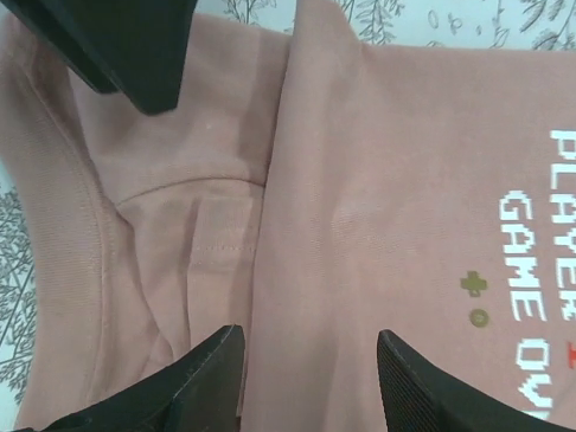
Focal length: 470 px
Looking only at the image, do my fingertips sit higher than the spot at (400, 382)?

Yes.

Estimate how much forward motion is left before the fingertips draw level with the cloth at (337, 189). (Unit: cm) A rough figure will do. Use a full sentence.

In the gripper's forward direction, the gap from the tips to the cloth at (337, 189) measures 6 cm.

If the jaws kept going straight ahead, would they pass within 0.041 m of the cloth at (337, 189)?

yes

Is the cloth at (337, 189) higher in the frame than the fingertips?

Yes.

